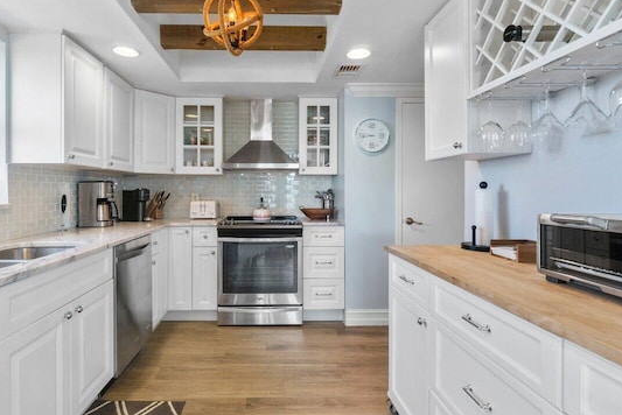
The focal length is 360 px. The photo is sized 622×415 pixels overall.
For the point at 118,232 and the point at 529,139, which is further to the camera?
the point at 118,232

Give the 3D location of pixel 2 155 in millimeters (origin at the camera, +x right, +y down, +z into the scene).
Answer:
(-1842, -310, 2006)

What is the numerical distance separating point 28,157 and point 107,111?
0.78 m

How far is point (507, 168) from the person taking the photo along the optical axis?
1954mm

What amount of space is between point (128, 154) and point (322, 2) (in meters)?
2.12

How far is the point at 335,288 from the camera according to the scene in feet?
11.1

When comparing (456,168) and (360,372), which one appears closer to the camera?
(360,372)

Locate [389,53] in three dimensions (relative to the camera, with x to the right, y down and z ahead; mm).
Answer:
(546, -1096, 2538)

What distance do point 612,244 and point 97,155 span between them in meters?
2.90

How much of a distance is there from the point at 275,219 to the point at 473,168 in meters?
2.06

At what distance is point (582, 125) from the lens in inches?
52.4

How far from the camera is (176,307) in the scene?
129 inches

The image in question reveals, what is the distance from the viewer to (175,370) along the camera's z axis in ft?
7.99

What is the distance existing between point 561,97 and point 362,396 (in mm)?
1886

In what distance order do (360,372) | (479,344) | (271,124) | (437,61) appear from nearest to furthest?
(479,344), (437,61), (360,372), (271,124)

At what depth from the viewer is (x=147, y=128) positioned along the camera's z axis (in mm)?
3331

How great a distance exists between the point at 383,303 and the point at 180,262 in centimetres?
193

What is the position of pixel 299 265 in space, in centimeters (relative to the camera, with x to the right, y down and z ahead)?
(-12, 53, 331)

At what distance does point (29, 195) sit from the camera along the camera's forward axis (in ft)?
7.49

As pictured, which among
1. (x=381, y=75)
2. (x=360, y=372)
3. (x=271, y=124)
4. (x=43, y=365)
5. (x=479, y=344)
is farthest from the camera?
(x=271, y=124)

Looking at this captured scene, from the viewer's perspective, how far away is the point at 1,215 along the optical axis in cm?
203

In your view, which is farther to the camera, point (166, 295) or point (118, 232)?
point (166, 295)

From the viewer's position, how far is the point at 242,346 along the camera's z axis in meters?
2.83
